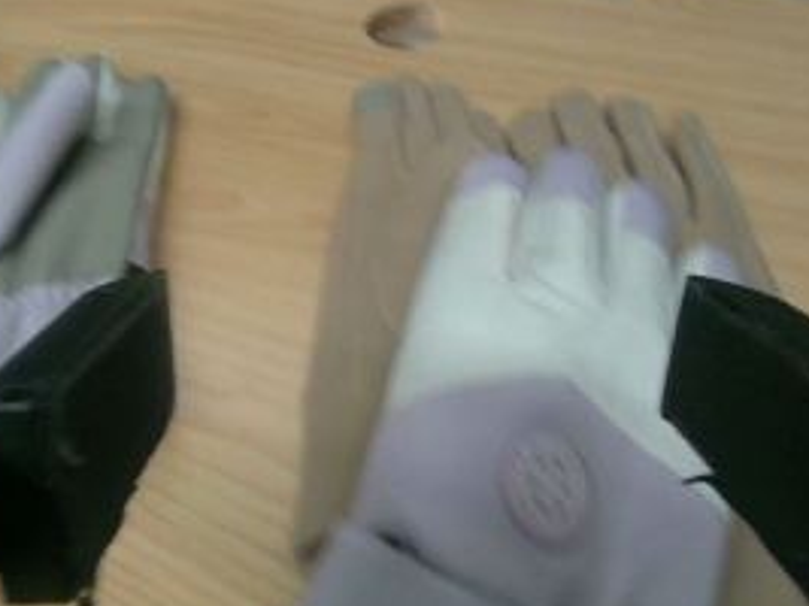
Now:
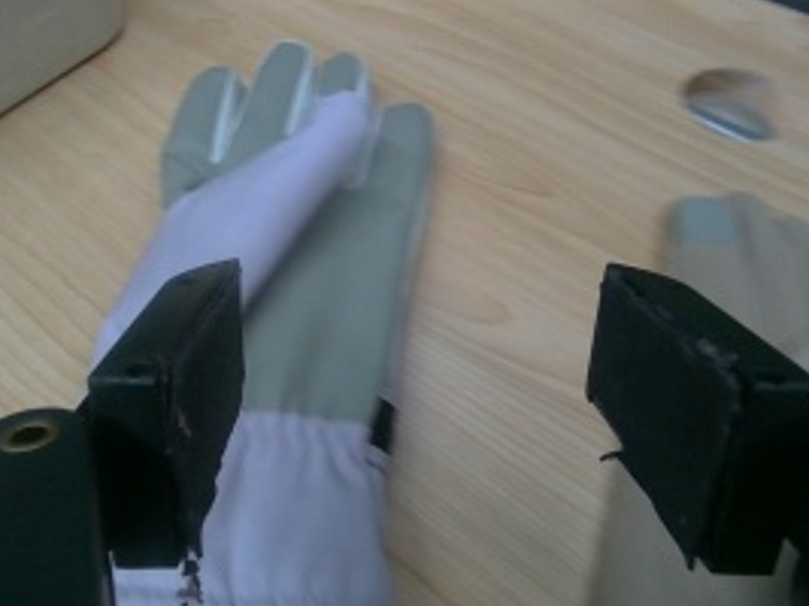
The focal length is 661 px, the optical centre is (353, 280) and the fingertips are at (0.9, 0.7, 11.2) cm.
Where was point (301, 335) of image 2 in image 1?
[62, 239]
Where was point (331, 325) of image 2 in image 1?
[85, 227]
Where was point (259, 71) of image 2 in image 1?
[22, 82]
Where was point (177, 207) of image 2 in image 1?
out of view
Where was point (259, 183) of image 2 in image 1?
[8, 139]
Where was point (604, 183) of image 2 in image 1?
[309, 99]
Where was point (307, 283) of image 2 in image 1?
[65, 207]
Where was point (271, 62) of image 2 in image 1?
[31, 72]
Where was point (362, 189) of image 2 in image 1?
[111, 140]
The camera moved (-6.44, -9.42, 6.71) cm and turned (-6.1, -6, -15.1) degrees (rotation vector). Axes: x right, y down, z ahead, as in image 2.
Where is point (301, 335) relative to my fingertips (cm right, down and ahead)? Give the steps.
In image 1: (62, 239)
Lens distortion: small
Corrected for the turn = (62, 239) rotated by (6.1, 6, 15.1) degrees = (165, 107)
Shift in y = 107 - 335 = -228 px
Pixels from centre = 107 - 280 = -173 px
Depth = (focal length × move down - pixels from centre × move ahead) / shift = (661 × (-9.42) - (-173) × 6.71) / (-228) = (-6226.62 - (-1160.83)) / (-228) = -5065.79 / (-228) = 22.2 cm
Right of the camera = (x - centre x) × depth / focal length = (301 - 353) × 22.2 / 661 = -1.7 cm
Down from the camera = (y - centre y) × depth / focal length = (335 - 280) × 22.2 / 661 = 1.8 cm
Offset = (right, down, depth) - fingertips = (-1.7, 1.8, 22.2) - (0.9, 0.7, 11.2) = (-2.6, 1.1, 11.0) cm
Would closing now pinch that exact spot? no
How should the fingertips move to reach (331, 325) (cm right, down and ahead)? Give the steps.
In image 1: (85, 227)
Lens distortion: small
Corrected for the turn = (85, 227) rotated by (6.1, 6, 15.1) degrees = (189, 101)
Shift in y = 101 - 325 = -224 px
Pixels from centre = 101 - 280 = -179 px
Depth = (focal length × move down - pixels from centre × move ahead) / shift = (661 × (-9.42) - (-179) × 6.71) / (-224) = (-6226.62 - (-1201.09)) / (-224) = -5025.53 / (-224) = 22.4 cm
Right of the camera = (x - centre x) × depth / focal length = (331 - 353) × 22.4 / 661 = -0.7 cm
Down from the camera = (y - centre y) × depth / focal length = (325 - 280) × 22.4 / 661 = 1.5 cm
Offset = (right, down, depth) - fingertips = (-0.7, 1.5, 22.4) - (0.9, 0.7, 11.2) = (-1.6, 0.8, 11.2) cm
Would closing now pinch that exact spot? no
